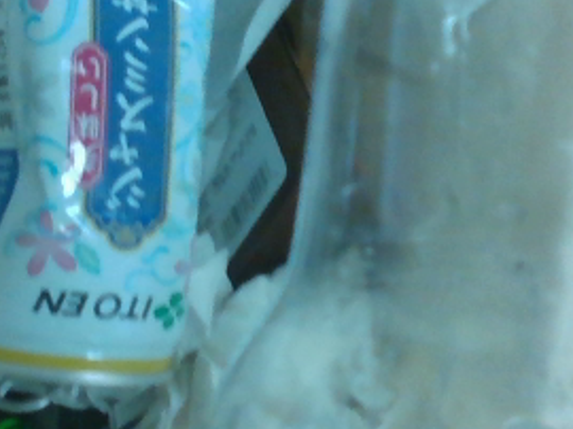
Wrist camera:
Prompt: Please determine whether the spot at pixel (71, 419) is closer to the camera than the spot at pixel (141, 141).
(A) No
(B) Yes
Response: A

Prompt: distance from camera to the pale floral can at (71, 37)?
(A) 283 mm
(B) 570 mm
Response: A

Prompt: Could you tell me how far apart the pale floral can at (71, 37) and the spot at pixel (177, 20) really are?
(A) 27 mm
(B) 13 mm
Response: A

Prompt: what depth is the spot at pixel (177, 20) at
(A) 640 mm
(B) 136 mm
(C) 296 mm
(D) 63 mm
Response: C

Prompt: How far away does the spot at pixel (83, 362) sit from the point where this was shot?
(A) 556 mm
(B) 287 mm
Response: B

